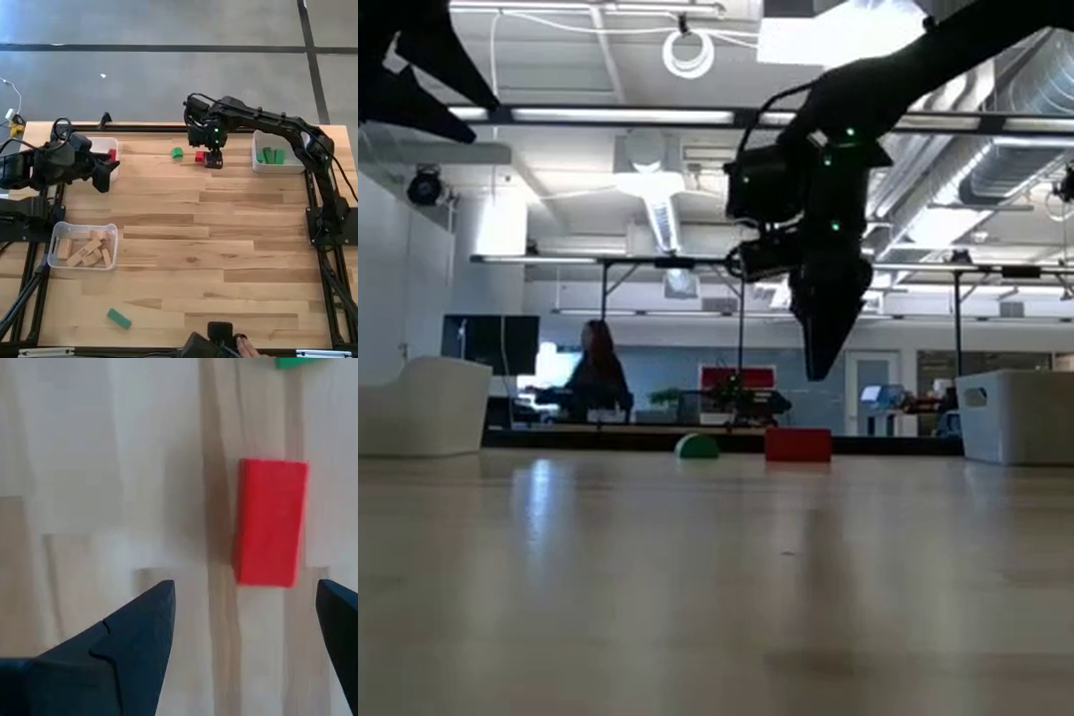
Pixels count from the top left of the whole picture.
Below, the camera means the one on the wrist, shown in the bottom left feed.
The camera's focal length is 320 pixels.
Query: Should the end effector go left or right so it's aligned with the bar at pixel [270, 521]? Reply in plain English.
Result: Aligning the TCP with the bar at pixel [270, 521] requires a shift to the right.
